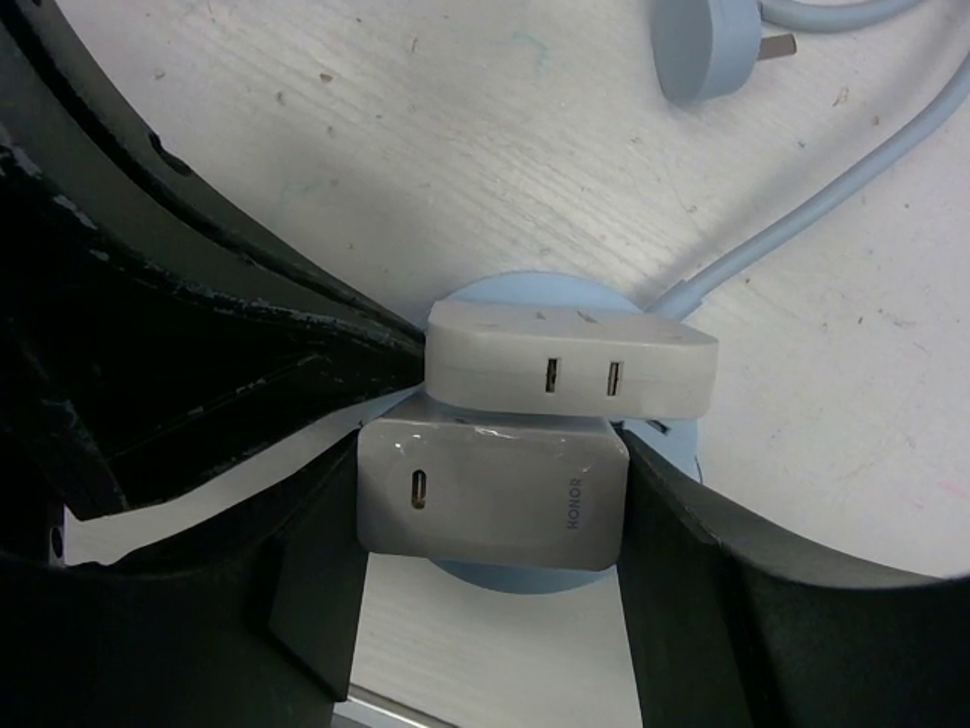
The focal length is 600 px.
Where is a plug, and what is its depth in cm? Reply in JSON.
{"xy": [496, 357], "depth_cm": 11.7}
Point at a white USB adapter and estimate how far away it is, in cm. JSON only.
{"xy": [456, 486], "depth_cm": 12.1}
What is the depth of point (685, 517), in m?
0.09
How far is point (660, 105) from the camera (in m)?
0.19
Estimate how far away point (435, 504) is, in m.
0.12
